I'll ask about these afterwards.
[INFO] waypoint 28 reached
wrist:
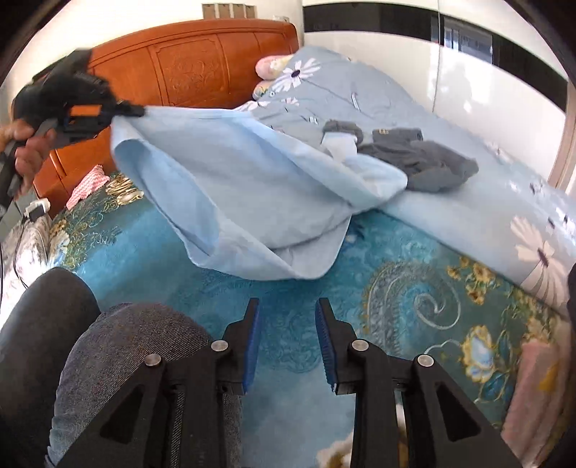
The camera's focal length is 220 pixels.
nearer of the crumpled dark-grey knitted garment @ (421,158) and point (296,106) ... the crumpled dark-grey knitted garment @ (421,158)
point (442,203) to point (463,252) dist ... 0.099 meters
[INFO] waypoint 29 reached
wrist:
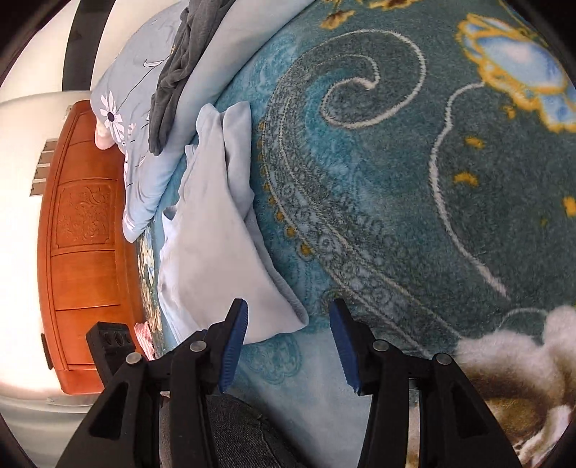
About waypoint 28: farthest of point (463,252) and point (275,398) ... point (463,252)
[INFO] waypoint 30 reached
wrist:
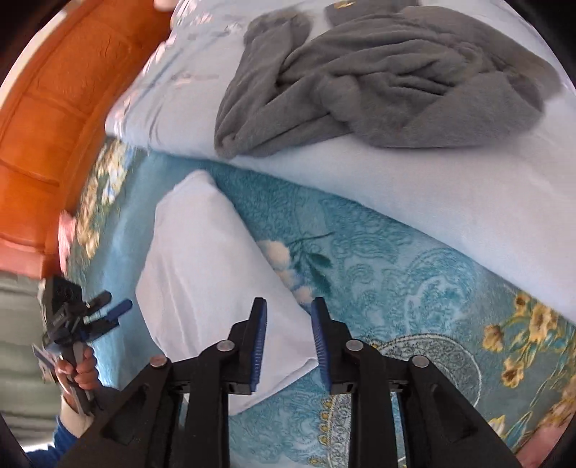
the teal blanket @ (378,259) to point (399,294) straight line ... 0.030 meters
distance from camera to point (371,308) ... 0.150 meters
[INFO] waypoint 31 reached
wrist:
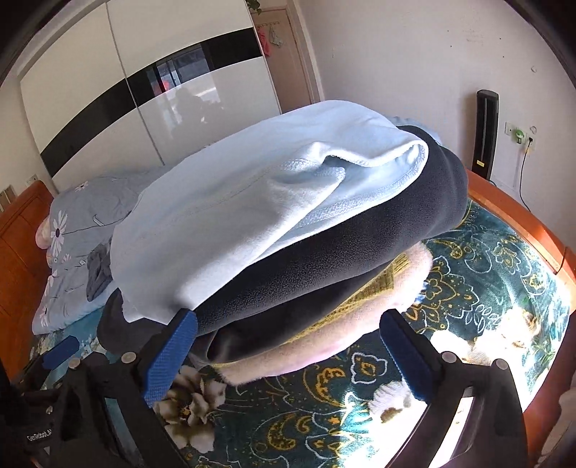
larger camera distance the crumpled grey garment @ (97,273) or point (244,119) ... point (244,119)
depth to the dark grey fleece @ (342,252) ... 0.140 meters
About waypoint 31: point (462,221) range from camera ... 0.361 meters
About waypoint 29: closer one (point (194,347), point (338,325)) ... point (194,347)
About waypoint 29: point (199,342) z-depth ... 0.079 meters
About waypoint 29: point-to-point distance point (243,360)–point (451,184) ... 0.227 meters
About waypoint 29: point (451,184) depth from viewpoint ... 0.073 meters
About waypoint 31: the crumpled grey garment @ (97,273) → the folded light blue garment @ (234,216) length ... 0.732 meters
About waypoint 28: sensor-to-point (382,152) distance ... 0.412 meters
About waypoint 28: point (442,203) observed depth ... 0.322 meters
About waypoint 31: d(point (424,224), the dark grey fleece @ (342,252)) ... 0.076 meters
